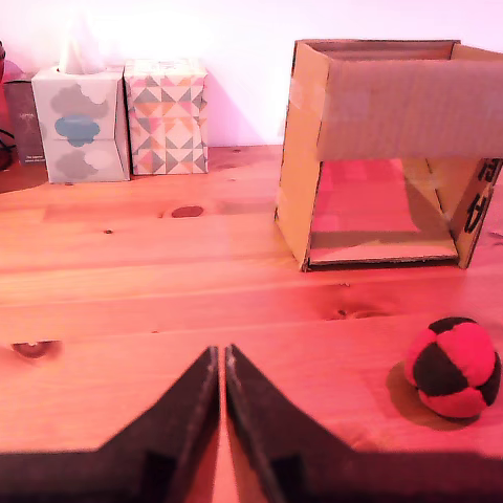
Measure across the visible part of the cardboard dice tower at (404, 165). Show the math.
Real span ≈ 20.2 cm
Edges: (404, 261), (405, 41)
Apparent span = √((405 − 404)² + (261 − 41)²) = 220 px
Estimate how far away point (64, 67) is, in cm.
57.8
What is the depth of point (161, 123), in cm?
60.4
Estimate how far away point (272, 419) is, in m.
0.086
